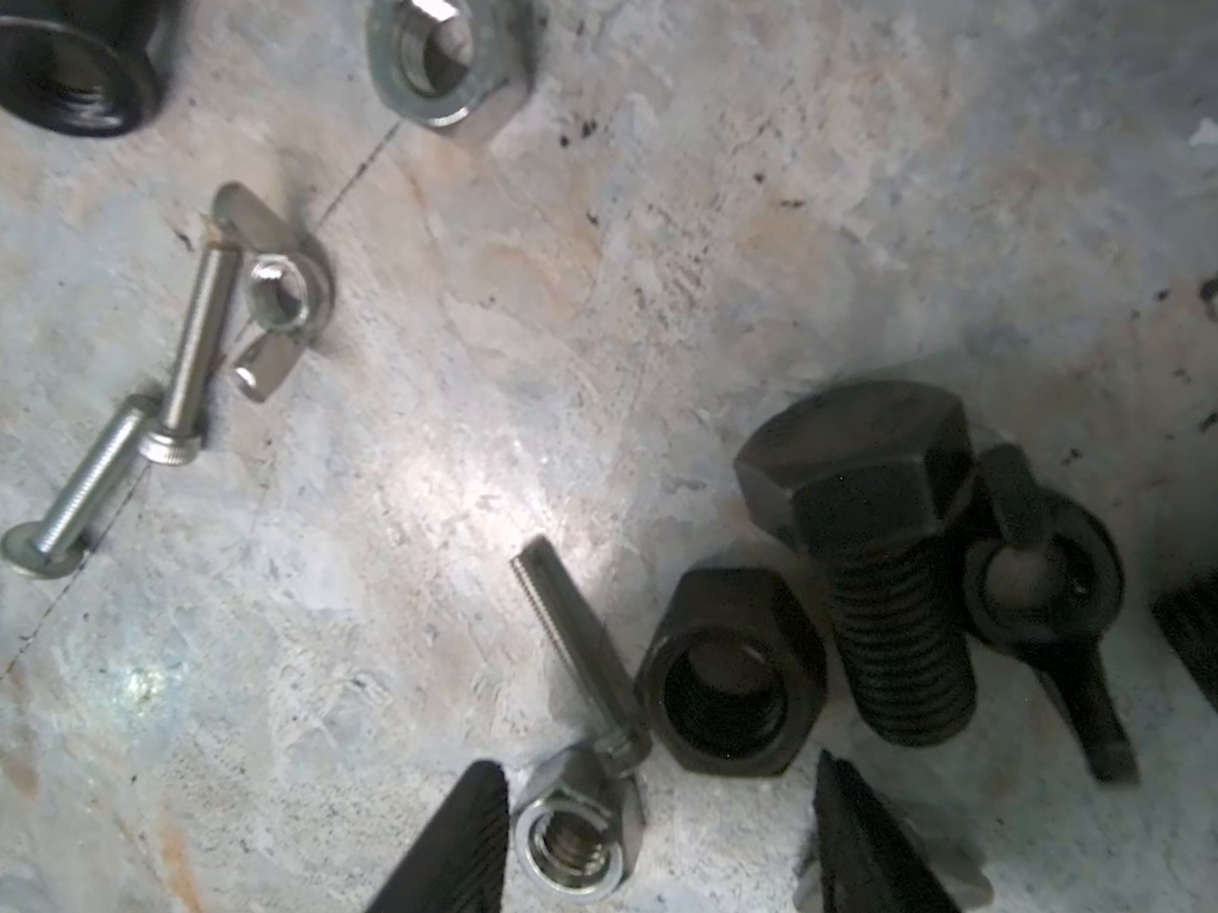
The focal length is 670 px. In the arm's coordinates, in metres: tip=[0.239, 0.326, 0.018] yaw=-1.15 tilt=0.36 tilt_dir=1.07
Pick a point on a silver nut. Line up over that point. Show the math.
Silver nut: at (575, 846)
Spot straight below the gripper: (656, 749)
Offset right in the picture ≈ -0.012 m
Offset up in the picture ≈ -0.015 m
Picture right, in the arm's axes = (cos(yaw), sin(yaw)) = (cos(-1.15), sin(-1.15)) = (0.408, -0.913)
Picture up, in the arm's axes = (-sin(yaw), cos(yaw)) = (0.913, 0.408)
Move = offset right × picture right + offset up × picture up = -0.012 × (0.408, -0.913) + (-0.015) × (0.913, 0.408) = (-0.019, 0.005) m
Goal = tip + move = (0.239, 0.326) + (-0.019, 0.005) = (0.220, 0.331) m
Distance to move = √((-0.019)² + 0.005²) = 0.01965 m
Lined up before moving (within 0.02 m)? 0.01965 < 0.02, so yes
